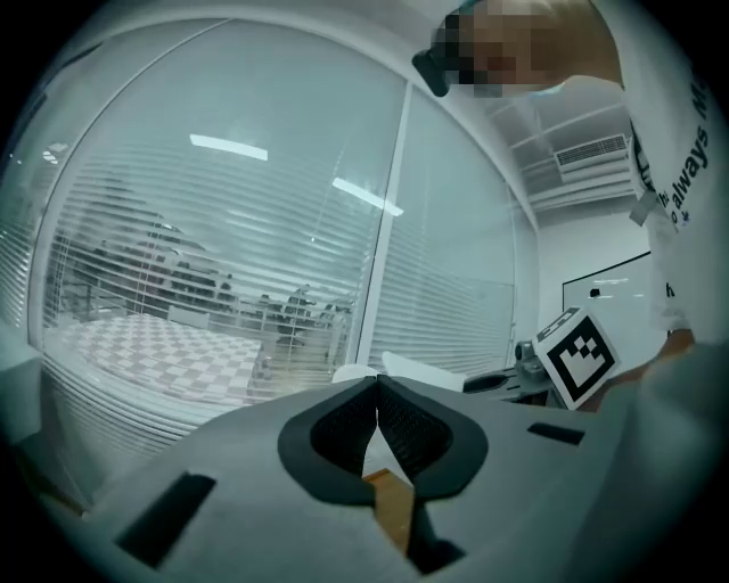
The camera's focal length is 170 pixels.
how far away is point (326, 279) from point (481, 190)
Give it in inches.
38.8 inches

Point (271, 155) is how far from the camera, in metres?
0.310 metres

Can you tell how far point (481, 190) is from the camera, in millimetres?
781 millimetres

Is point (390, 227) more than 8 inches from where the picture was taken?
yes

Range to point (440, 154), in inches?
24.3 inches

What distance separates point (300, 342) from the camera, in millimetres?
356 millimetres

